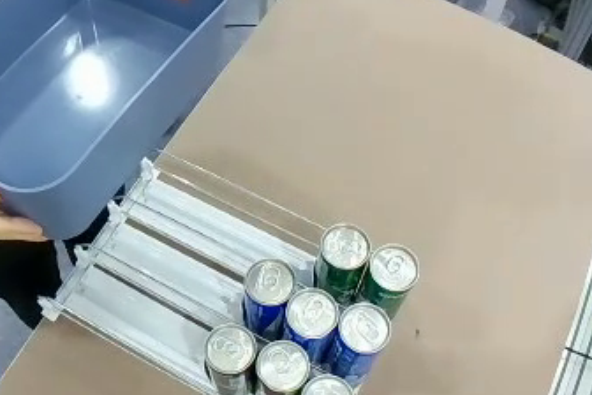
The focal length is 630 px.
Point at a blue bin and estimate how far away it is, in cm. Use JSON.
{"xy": [83, 59], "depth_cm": 62.5}
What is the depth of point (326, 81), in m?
0.895
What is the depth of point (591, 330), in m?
0.854
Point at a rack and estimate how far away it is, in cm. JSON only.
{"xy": [157, 279], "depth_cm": 77.8}
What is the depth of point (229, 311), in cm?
75.5
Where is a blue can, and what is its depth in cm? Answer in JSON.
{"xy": [365, 323], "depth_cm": 59.6}
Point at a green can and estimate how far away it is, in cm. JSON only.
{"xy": [392, 267], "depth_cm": 61.8}
